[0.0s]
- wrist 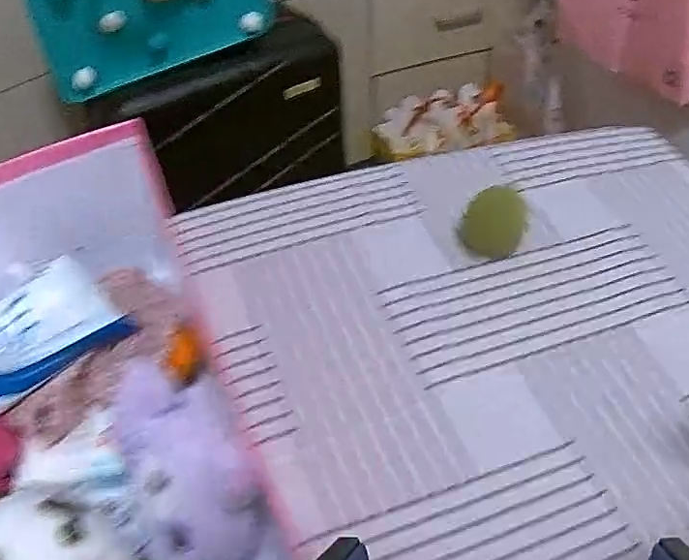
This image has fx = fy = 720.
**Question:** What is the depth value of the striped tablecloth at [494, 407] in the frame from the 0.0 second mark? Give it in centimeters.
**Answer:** In camera coordinates, the striped tablecloth at [494, 407] in the frame from the 0.0 second mark has a depth of 36.9 centimetres.

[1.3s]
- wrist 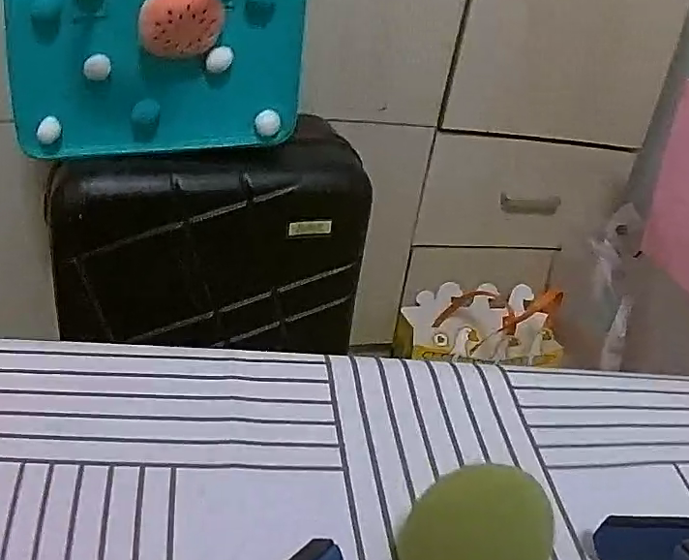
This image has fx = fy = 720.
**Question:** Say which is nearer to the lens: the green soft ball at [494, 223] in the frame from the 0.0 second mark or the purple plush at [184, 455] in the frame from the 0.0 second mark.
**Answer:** Of the purple plush at [184, 455] in the frame from the 0.0 second mark and the green soft ball at [494, 223] in the frame from the 0.0 second mark, the one nearer the lens is the purple plush.

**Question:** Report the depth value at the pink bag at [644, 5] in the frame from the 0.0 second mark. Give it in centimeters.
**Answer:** In camera coordinates, the pink bag at [644, 5] in the frame from the 0.0 second mark has a depth of 93.8 centimetres.

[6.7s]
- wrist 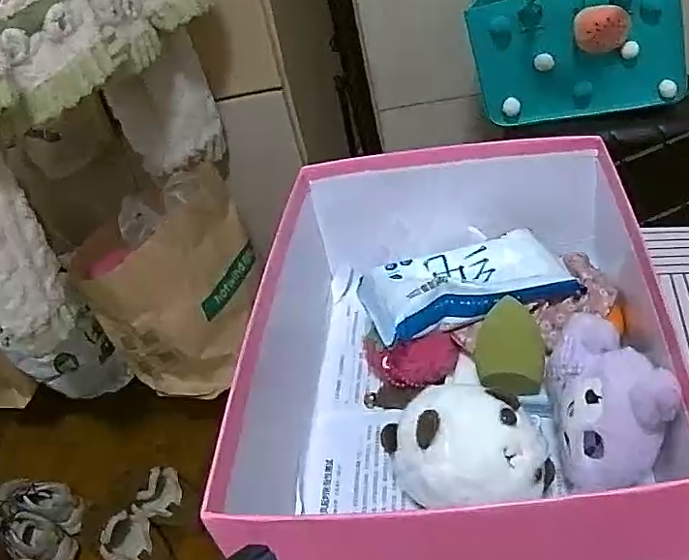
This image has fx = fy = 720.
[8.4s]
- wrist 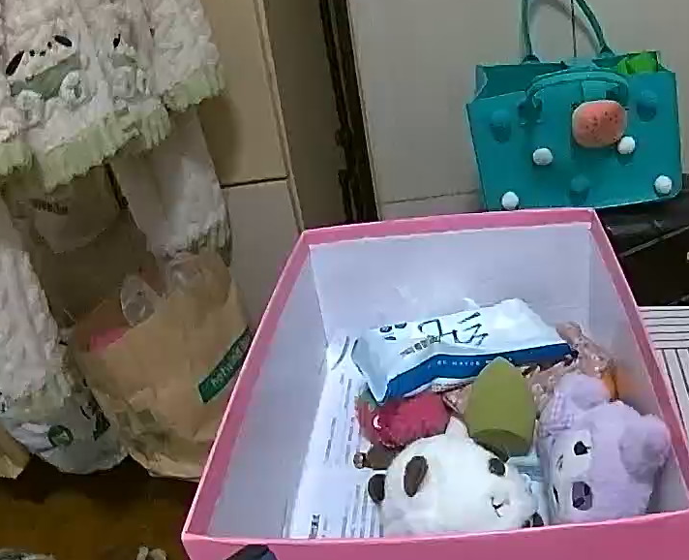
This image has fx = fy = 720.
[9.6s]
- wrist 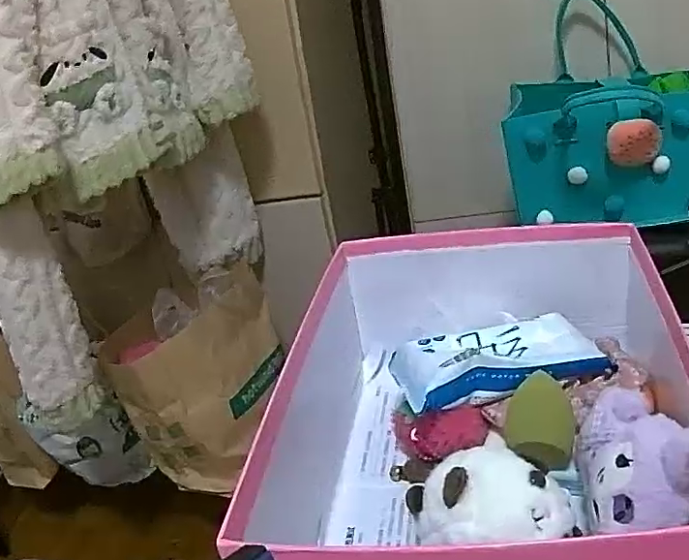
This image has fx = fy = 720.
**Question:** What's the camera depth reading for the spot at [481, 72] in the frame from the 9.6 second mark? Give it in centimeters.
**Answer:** The estimated depth of the spot at [481, 72] in the frame from the 9.6 second mark from the camera is 112.3 centimetres.

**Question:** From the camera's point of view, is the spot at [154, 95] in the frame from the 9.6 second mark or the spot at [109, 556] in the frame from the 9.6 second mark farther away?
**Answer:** Of the spot at [109, 556] in the frame from the 9.6 second mark and the spot at [154, 95] in the frame from the 9.6 second mark, the camera is farther from the spot at [109, 556] in the frame from the 9.6 second mark.

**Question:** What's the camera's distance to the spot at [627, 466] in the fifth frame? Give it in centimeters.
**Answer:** The camera is separated from the spot at [627, 466] in the fifth frame by 30.8 centimetres.

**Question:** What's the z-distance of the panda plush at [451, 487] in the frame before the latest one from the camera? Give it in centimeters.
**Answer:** The camera's distance to the panda plush at [451, 487] in the frame before the latest one comes out to 32.6 centimetres.

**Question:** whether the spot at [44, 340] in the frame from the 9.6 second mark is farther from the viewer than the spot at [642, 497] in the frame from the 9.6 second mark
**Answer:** Yep

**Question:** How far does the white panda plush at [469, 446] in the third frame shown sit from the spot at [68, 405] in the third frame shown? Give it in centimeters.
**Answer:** In the real scene, the spot at [68, 405] in the third frame shown and the white panda plush at [469, 446] in the third frame shown are separated by 149.1 centimetres, point to point.

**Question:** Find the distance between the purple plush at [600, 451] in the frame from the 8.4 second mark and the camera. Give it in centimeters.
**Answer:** The estimated depth of the purple plush at [600, 451] in the frame from the 8.4 second mark from the camera is 31.0 centimetres.

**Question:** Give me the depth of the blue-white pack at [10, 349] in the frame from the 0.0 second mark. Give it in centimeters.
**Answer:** The distance between the lens and the blue-white pack at [10, 349] in the frame from the 0.0 second mark is 32.9 centimetres.

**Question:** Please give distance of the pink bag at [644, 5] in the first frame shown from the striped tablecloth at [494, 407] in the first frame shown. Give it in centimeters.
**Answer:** Between the pink bag at [644, 5] in the first frame shown and the striped tablecloth at [494, 407] in the first frame shown, the distance is 81.7 centimetres.

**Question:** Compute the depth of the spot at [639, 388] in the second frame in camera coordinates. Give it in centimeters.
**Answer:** The range from the camera to the spot at [639, 388] in the second frame is 29.1 centimetres.

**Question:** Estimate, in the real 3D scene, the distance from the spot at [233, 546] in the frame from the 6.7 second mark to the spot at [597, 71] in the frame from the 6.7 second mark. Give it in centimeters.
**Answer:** The distance separating the spot at [233, 546] in the frame from the 6.7 second mark and the spot at [597, 71] in the frame from the 6.7 second mark is roughly 87.5 centimetres.

